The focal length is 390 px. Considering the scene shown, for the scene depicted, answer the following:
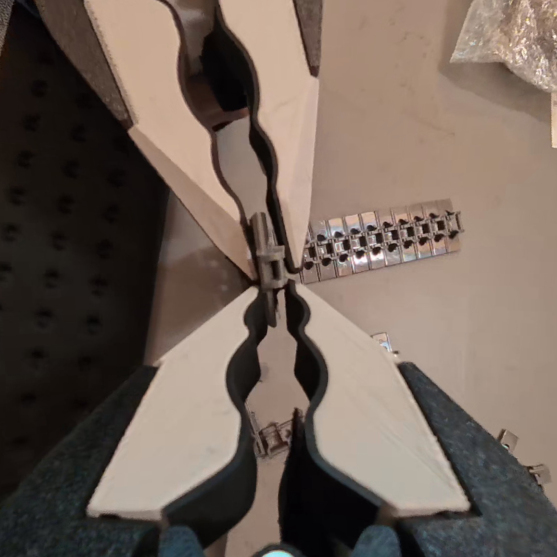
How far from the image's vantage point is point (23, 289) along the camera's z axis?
20.5cm

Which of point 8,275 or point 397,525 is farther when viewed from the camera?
point 8,275

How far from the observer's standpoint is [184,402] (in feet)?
0.266

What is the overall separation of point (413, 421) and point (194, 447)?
0.044 metres

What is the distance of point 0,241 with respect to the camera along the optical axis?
20.9cm

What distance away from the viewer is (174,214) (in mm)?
251

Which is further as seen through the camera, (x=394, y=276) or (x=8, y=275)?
(x=394, y=276)

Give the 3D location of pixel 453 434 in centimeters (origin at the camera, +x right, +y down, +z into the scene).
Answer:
(3.5, 3.1, 7.3)

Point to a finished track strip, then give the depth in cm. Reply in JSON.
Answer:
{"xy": [380, 241], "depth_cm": 27.2}

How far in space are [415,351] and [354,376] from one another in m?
0.186

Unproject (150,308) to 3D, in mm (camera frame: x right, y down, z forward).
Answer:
(-74, 19, 227)

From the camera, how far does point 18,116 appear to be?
22.8cm

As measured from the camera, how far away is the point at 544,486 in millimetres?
248

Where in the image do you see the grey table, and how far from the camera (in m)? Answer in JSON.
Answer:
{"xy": [444, 341], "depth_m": 0.263}

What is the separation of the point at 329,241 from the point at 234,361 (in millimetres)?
183

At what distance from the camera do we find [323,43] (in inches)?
11.93

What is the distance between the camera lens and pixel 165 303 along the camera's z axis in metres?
0.236

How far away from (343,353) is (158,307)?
0.164 metres

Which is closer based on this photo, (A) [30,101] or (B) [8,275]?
(B) [8,275]
